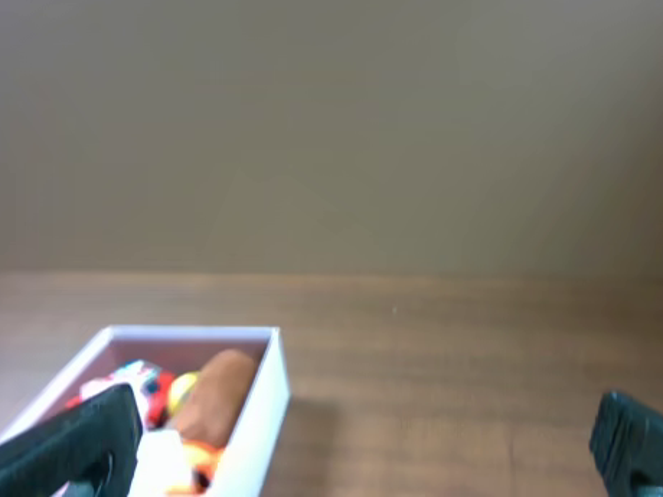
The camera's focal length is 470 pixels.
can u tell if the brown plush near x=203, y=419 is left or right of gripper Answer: The brown plush near x=203, y=419? left.
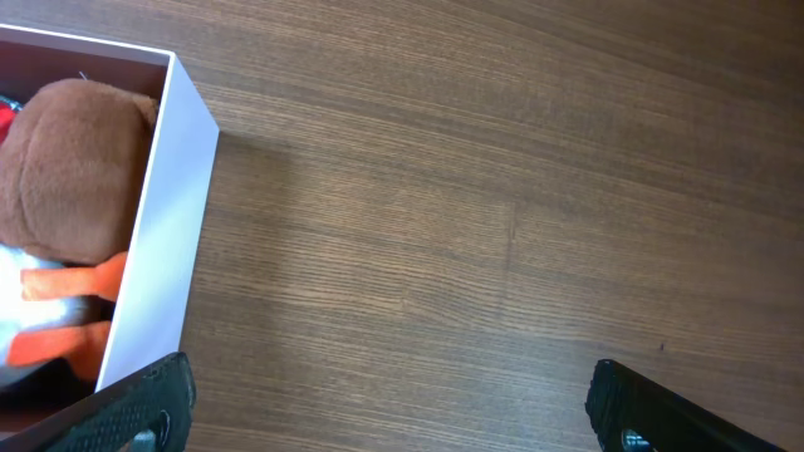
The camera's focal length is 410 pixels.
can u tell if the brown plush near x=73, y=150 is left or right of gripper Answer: The brown plush near x=73, y=150? left.
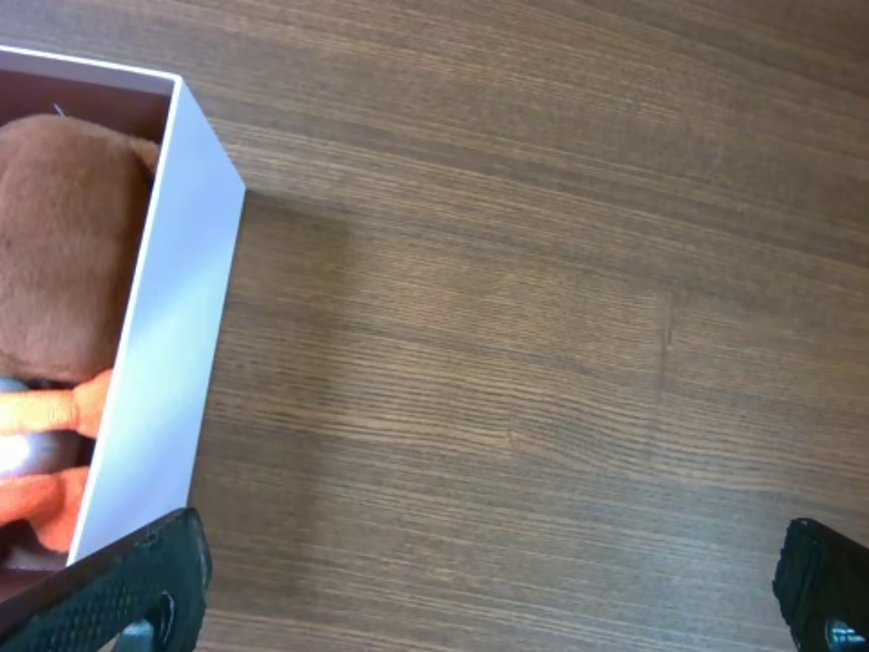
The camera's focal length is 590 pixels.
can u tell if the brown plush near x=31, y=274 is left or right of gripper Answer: The brown plush near x=31, y=274? left.
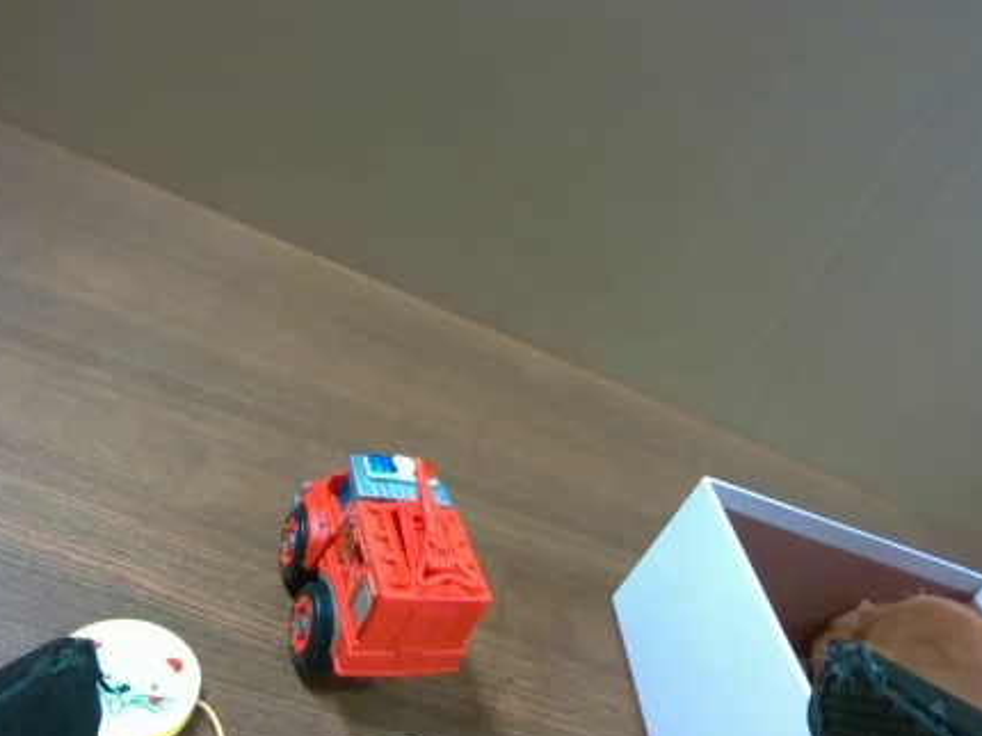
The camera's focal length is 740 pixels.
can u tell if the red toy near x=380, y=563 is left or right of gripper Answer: The red toy near x=380, y=563? left.
